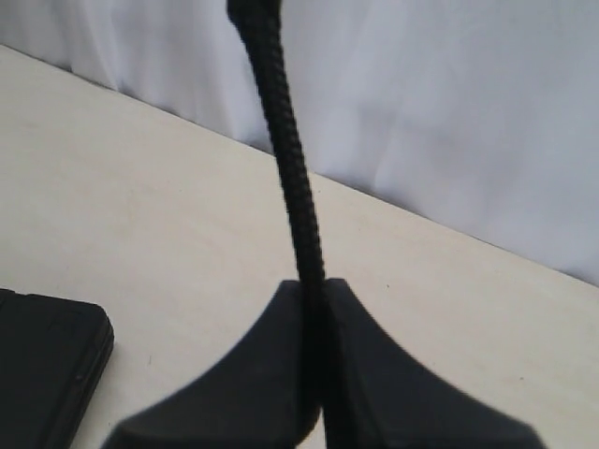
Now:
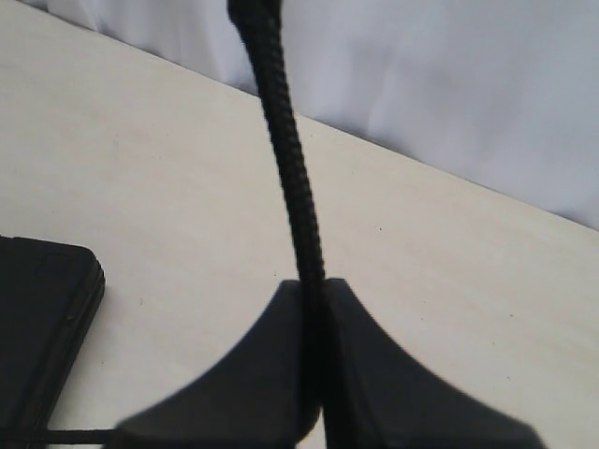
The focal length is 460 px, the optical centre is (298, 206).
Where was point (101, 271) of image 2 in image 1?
[111, 328]
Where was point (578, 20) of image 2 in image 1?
[576, 89]
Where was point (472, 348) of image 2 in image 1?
hidden
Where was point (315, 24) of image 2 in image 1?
[324, 88]
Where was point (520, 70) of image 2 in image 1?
[522, 134]
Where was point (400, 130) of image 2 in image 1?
[406, 187]
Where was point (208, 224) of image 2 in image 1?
[217, 280]
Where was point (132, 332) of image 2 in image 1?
[139, 391]
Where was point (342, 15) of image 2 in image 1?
[349, 80]
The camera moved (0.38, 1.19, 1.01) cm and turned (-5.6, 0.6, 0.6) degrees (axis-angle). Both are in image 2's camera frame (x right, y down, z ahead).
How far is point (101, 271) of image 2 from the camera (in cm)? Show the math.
Match in image 1: (111, 328)
Lens distortion: small
With the camera's turn undone = (111, 328) rotated by (5.6, -0.6, -0.6) degrees = (110, 283)
Shift in y = 283 - 271 = 12 px
Pixels from centre = 283 - 206 = 77 px
Depth = (focal length * move down - pixels from centre * move ahead) / shift = (460 * 1.19 - 77 * 1.01) / 12 = (547.4 - 77.77) / 12 = 469.63 / 12 = 39.1 cm
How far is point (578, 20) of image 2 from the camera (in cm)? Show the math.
Match in image 1: (576, 89)
Lens distortion: small
With the camera's turn undone = (576, 89) rotated by (5.6, -0.6, -0.6) degrees = (576, 38)
Shift in y = 38 - 20 = 18 px
Pixels from centre = 38 - 206 = -168 px
Depth = (focal length * move down - pixels from centre * move ahead) / shift = (460 * 1.19 - (-168) * 1.01) / 18 = (547.4 - (-169.68)) / 18 = 717.08 / 18 = 39.8 cm
